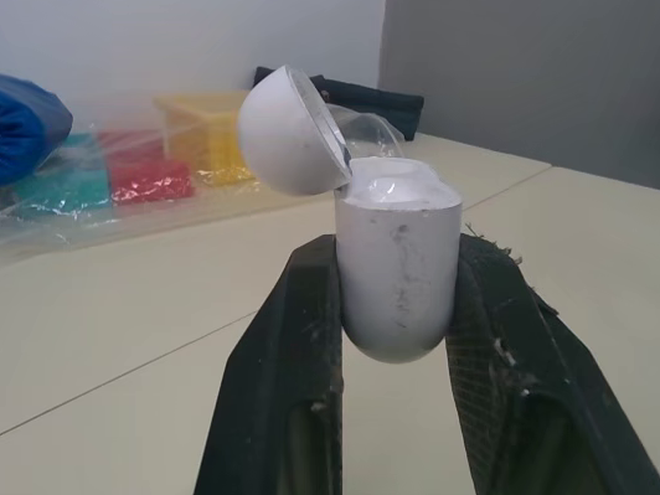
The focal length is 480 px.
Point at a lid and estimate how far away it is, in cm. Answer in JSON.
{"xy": [293, 145], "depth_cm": 7.3}
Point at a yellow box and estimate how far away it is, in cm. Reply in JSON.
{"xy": [218, 158], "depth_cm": 47.3}
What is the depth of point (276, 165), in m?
0.075
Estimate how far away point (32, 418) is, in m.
0.204
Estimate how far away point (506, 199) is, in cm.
52.5
